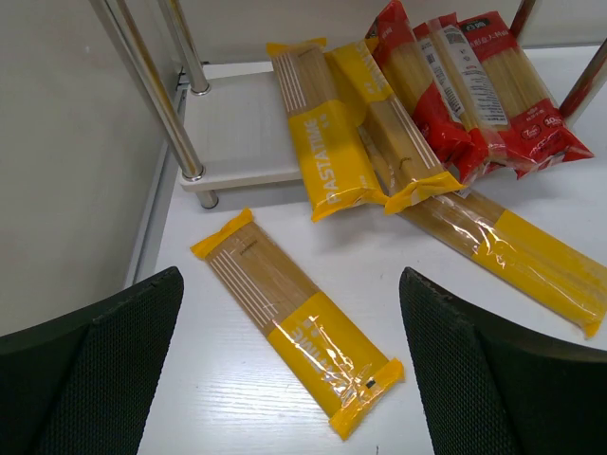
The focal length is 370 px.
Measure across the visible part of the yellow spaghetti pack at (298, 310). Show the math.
Real size ≈ 26.8 cm
Edge pixels: (228, 221), (373, 403)
Apparent size = √((373 - 228)² + (403 - 221)²) = 233 px
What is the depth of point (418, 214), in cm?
47.3
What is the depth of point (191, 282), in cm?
46.3
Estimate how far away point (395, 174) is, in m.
0.407
